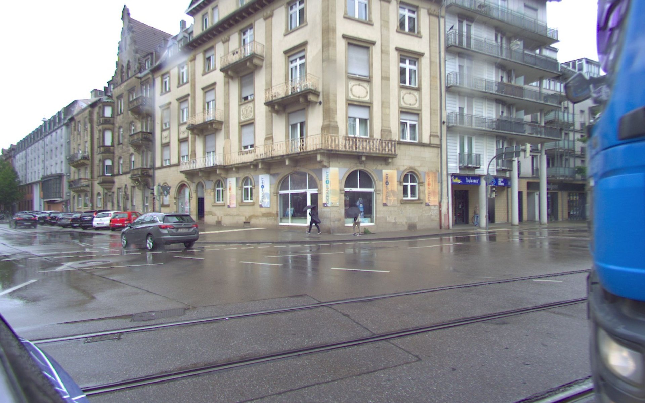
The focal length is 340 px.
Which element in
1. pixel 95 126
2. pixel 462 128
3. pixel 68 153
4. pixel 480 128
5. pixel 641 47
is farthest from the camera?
pixel 68 153

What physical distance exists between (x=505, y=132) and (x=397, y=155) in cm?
1065

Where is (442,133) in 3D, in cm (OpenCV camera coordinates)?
(853, -447, 2291)

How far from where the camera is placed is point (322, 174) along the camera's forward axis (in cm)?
1982

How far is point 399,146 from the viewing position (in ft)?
70.5

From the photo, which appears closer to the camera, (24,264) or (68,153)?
(24,264)

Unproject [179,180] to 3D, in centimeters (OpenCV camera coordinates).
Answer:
(-1281, -179, 3103)

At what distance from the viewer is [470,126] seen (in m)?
24.6

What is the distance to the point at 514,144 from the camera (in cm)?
2717

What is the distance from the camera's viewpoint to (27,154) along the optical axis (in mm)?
77659

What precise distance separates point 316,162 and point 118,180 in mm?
31909

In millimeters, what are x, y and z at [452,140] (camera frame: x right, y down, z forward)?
(9602, -4159, 23838)

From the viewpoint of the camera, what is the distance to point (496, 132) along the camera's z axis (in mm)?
24957

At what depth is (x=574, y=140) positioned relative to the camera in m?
37.2

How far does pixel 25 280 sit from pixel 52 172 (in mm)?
68960

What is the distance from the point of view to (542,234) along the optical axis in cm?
2863

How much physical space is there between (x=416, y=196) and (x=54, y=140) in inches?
2645

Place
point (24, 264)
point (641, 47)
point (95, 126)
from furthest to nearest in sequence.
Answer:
point (95, 126) > point (24, 264) > point (641, 47)

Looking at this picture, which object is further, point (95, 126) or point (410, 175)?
point (95, 126)

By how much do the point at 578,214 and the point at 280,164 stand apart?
3558cm

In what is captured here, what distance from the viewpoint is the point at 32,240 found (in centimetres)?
3265

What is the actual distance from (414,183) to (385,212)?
19.3 ft

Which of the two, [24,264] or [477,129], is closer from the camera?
[24,264]
